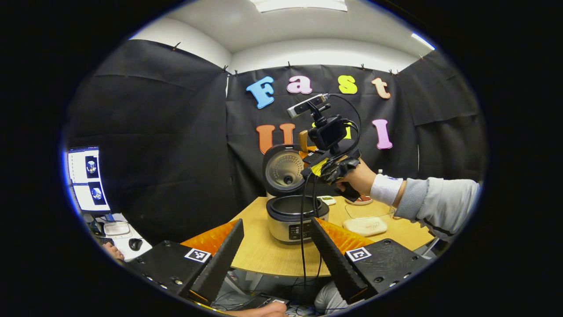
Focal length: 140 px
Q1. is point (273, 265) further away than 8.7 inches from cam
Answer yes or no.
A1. yes

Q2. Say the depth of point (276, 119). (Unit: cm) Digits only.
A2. 112.5

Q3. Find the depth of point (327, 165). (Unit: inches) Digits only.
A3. 11.3

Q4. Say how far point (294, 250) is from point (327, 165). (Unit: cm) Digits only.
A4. 36.4

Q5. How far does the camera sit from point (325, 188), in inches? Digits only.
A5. 41.9

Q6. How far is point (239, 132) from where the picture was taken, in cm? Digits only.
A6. 112.0

